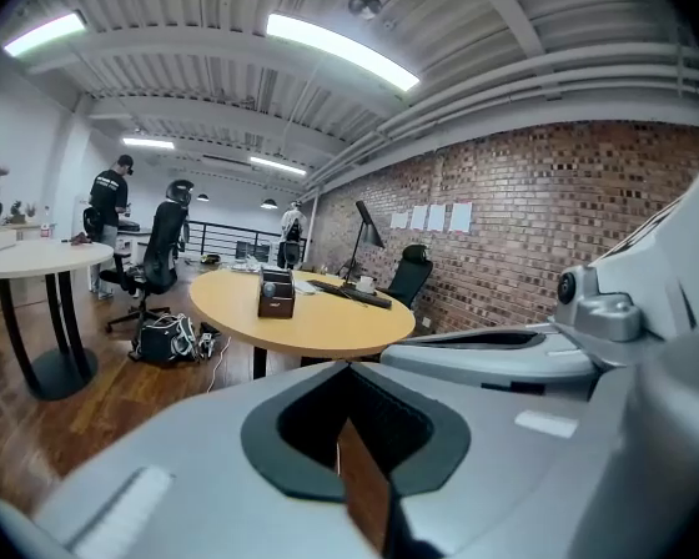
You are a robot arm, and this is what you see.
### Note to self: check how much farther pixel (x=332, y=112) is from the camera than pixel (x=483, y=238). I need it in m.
Estimated 0.89 m.

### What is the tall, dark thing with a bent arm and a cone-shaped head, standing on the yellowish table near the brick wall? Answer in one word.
Lamp

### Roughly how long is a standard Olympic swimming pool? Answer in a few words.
50 metres long

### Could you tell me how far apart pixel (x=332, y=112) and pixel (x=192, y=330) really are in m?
roughly 3.41 m

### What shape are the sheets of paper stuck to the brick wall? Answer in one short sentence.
The sheets of paper are rectangular.

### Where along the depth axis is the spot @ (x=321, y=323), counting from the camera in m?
0.56 m, roughly.

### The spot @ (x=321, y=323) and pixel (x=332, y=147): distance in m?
Roughly 3.74 m in a straight line.

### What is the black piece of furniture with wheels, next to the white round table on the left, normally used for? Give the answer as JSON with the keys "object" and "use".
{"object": "office chair", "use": "sitting at a desk or table"}

